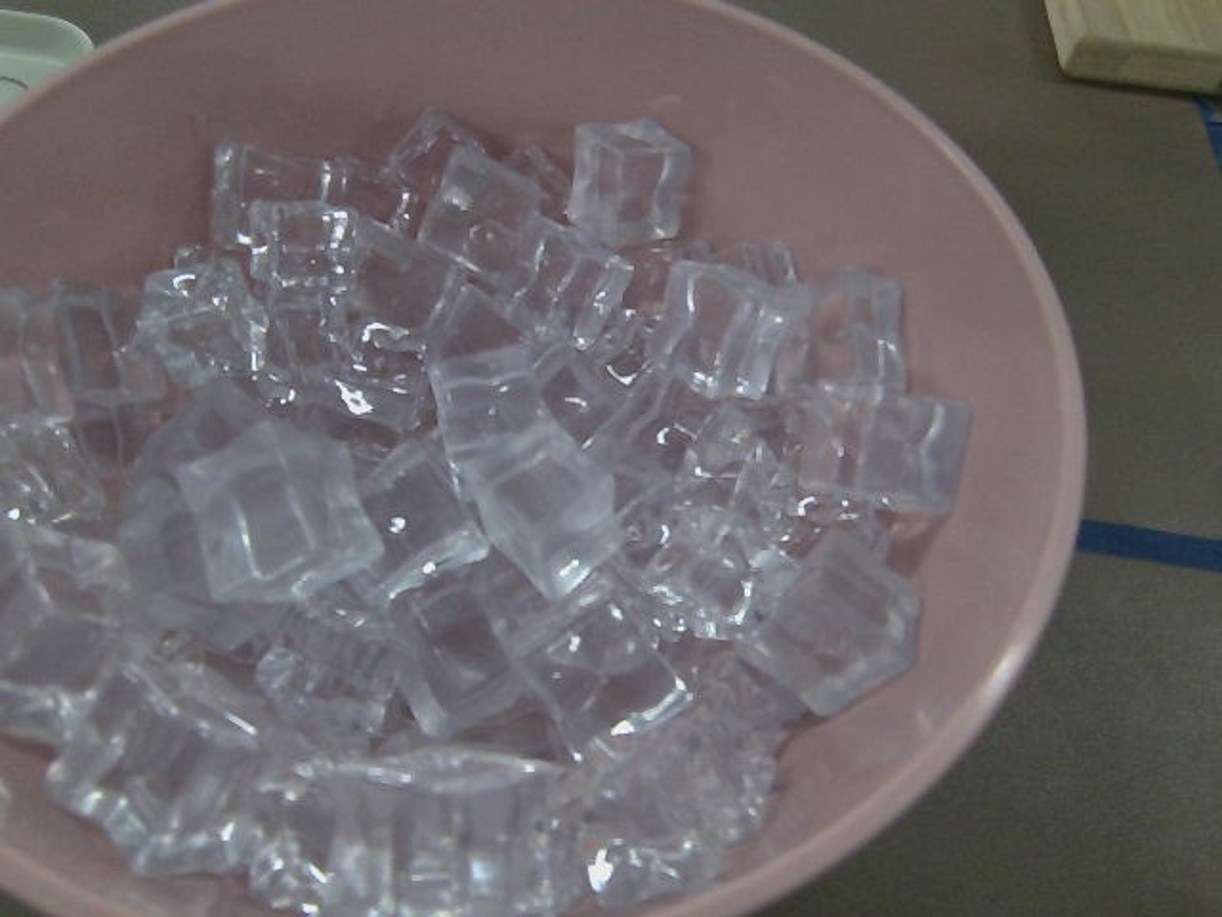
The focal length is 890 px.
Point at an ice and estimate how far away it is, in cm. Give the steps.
Pixel: (281, 524)
Endpoints: (245, 433), (307, 595)
Apparent size = sqrt((307 - 245)^2 + (595 - 433)^2) = 173 px
True size ≈ 2.9 cm
Depth = focal length * true size / apparent size = 890 * 2.9 / 173 = 14.9 cm
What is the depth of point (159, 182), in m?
0.193
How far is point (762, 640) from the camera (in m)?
0.158
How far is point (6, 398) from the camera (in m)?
0.146
